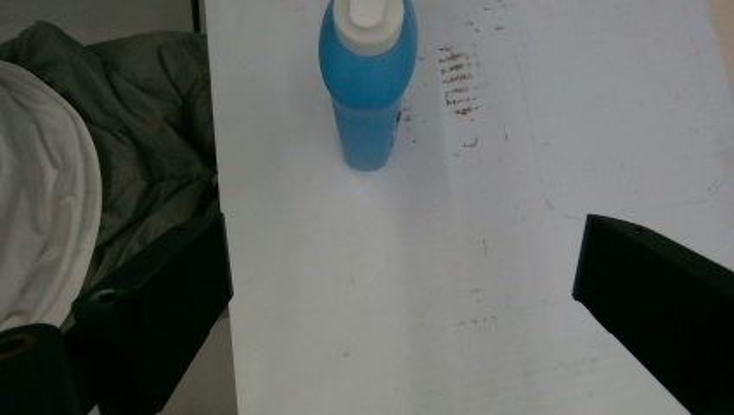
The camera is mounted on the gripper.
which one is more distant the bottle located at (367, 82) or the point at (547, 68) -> The point at (547, 68)
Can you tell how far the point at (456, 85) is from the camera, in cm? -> 36.5 cm
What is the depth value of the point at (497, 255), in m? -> 0.345 m
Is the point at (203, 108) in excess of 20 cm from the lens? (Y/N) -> Y
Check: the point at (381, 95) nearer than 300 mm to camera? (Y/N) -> Y
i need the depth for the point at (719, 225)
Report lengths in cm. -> 34.9 cm
